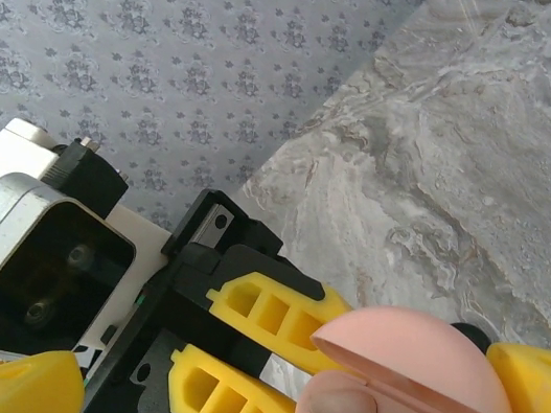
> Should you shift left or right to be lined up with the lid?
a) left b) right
b
